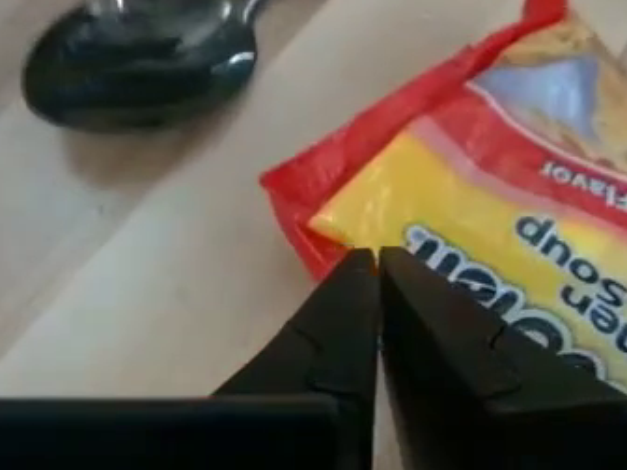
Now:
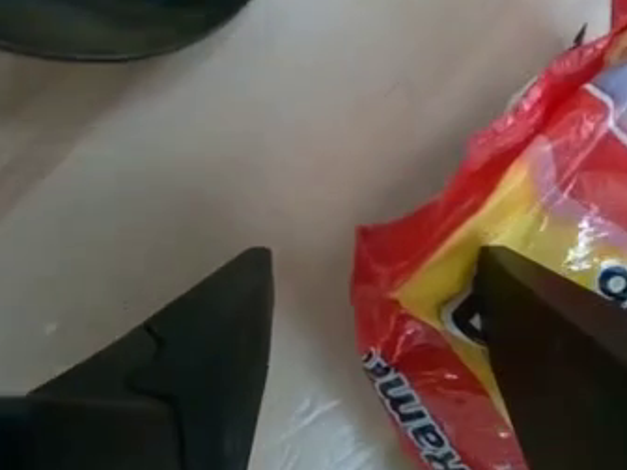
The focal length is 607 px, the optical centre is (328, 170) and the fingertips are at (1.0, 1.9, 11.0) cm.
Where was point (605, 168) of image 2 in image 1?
[497, 145]
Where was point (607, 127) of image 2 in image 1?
[496, 119]
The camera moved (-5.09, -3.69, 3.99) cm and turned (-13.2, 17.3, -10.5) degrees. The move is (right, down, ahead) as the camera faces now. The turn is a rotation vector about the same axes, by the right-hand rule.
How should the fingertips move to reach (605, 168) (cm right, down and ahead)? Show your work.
Same point in image 1: (497, 145)
Lens distortion: small
Corrected for the turn = (497, 145) rotated by (13.2, -17.3, 10.5) degrees = (327, 19)
Disparity in x = 327 - 605 = -278 px
Pixels from centre = 327 - 328 = -1 px
Depth = (focal length * move right - pixels from centre * move ahead) / disparity = (607 * (-5.09) - (-1) * 3.99) / (-278) = (-3089.63 - (-3.99)) / (-278) = -3085.64 / (-278) = 11.1 cm
Right of the camera = (x - centre x) * depth / focal length = (605 - 328) * 11.1 / 607 = 5.1 cm
Down from the camera = (y - centre y) * depth / focal length = (168 - 170) * 11.1 / 607 = 0.0 cm
Offset = (right, down, depth) - fingertips = (5.1, 0.0, 11.1) - (1.0, 1.9, 11.0) = (4.1, -1.9, 0.1) cm
Would closing now pinch that exact spot? maybe
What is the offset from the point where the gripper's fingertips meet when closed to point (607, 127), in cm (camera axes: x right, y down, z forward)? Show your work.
Same point in image 1: (496, 119)
Lens distortion: small
Corrected for the turn = (496, 119) rotated by (13.2, -17.3, 10.5) degrees = (331, -7)
Disparity in x = 331 - 607 = -276 px
Pixels from centre = 331 - 328 = 3 px
Depth = (focal length * move right - pixels from centre * move ahead) / disparity = (607 * (-5.09) - 3 * 3.99) / (-276) = (-3089.63 - 11.97) / (-276) = -3101.6 / (-276) = 11.2 cm
Right of the camera = (x - centre x) * depth / focal length = (607 - 328) * 11.2 / 607 = 5.1 cm
Down from the camera = (y - centre y) * depth / focal length = (127 - 170) * 11.2 / 607 = -0.8 cm
Offset = (right, down, depth) - fingertips = (5.1, -0.8, 11.2) - (1.0, 1.9, 11.0) = (4.1, -2.7, 0.2) cm
Would closing now pinch that exact spot? no
